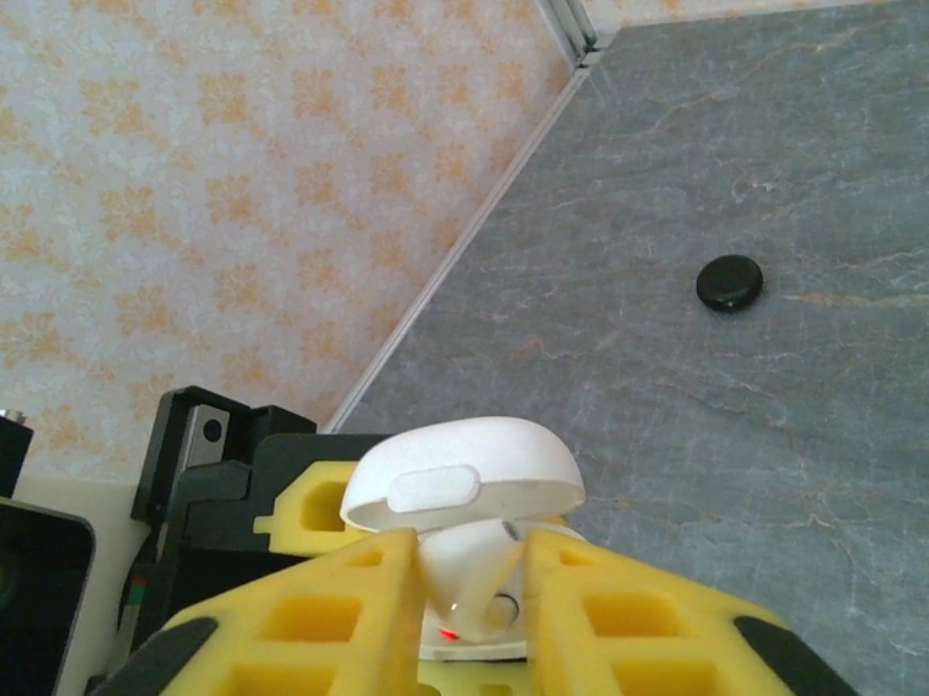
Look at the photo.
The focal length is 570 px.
* **required jaw opening for the black round disc:** 0.049 meters
* **distance from the lid at (465, 471) to the black round disc at (729, 282):** 0.411 meters
* **measured depth of the white earbud:** 0.091 meters
